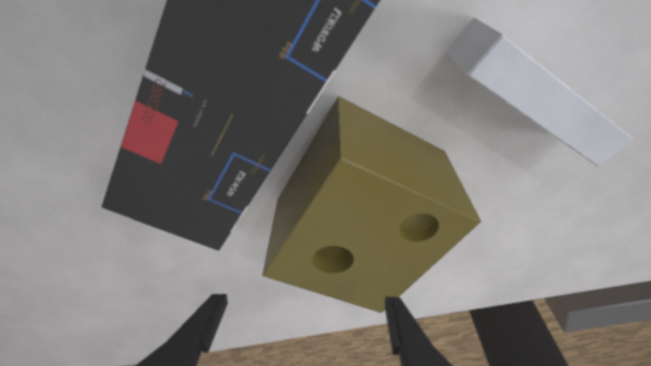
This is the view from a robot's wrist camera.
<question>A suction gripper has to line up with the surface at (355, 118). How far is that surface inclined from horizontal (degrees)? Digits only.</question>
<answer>90</answer>
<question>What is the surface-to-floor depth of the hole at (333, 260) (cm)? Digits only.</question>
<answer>1</answer>
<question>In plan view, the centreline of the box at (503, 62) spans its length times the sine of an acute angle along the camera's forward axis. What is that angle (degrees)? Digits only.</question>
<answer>31</answer>
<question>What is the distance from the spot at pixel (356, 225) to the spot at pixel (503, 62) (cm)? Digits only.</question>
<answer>9</answer>
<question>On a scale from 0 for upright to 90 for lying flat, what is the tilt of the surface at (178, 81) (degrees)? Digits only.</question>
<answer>90</answer>
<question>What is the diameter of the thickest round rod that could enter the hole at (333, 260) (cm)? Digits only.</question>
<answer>2</answer>
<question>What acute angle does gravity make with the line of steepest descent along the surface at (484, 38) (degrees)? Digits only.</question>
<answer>0</answer>
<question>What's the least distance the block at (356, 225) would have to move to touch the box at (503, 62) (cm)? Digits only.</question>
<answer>4</answer>
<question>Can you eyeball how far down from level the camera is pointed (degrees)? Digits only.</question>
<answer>52</answer>
